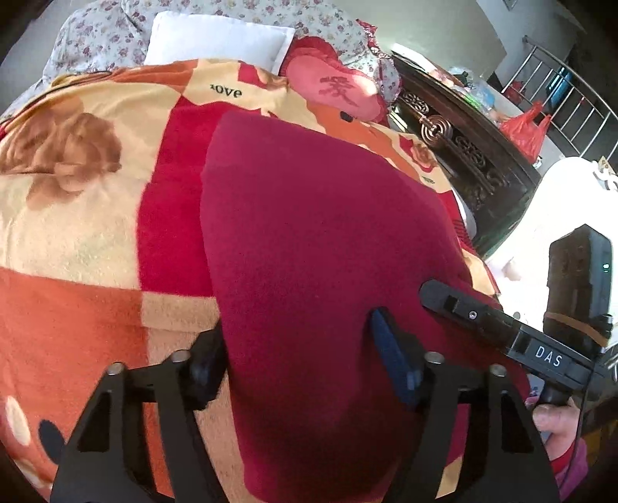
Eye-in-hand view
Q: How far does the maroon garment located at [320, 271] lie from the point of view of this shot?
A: 11.7 centimeters
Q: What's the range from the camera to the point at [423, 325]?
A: 12.5 centimeters
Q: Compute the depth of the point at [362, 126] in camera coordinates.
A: 44.4 centimeters
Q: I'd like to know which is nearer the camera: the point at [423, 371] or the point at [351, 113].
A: the point at [423, 371]
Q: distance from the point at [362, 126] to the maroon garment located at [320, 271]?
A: 44.2 centimeters
